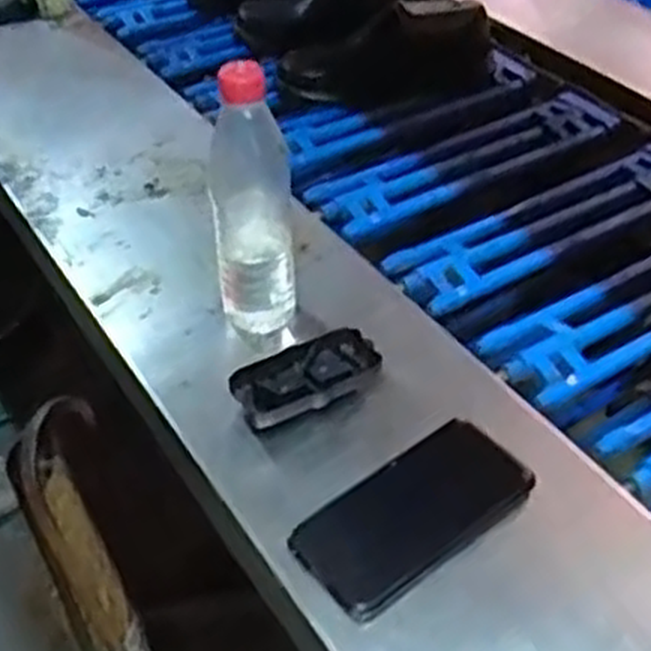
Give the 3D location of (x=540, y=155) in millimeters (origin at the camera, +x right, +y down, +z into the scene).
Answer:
(250, -198, 1076)

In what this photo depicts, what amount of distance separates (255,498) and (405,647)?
0.154 meters

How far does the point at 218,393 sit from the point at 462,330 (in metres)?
0.241

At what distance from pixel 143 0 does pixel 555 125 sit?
2.172 feet

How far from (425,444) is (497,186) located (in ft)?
1.438

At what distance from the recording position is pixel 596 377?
2.616 ft

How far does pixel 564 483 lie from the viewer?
2.134ft

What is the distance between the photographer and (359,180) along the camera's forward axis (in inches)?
40.52

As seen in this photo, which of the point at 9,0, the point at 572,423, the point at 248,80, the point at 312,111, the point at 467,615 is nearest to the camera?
the point at 467,615

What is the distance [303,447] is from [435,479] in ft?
0.331

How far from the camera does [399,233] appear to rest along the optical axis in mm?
966

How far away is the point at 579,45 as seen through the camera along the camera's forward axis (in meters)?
1.359

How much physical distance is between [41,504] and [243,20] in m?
0.702

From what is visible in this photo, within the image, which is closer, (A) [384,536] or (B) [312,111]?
(A) [384,536]

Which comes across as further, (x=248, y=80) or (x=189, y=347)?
(x=189, y=347)

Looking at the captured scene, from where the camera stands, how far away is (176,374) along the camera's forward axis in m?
0.761

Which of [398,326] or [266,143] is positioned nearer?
[266,143]

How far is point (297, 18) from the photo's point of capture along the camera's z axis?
49.23 inches

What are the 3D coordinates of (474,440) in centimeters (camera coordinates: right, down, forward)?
(10.7, 8.2, 68.0)

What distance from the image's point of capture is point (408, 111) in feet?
3.766

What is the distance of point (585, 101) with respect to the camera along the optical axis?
1165 millimetres

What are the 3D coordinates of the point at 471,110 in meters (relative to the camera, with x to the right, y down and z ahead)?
(0.181, -0.266, 1.144)

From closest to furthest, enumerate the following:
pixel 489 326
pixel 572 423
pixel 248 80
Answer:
pixel 248 80 → pixel 572 423 → pixel 489 326
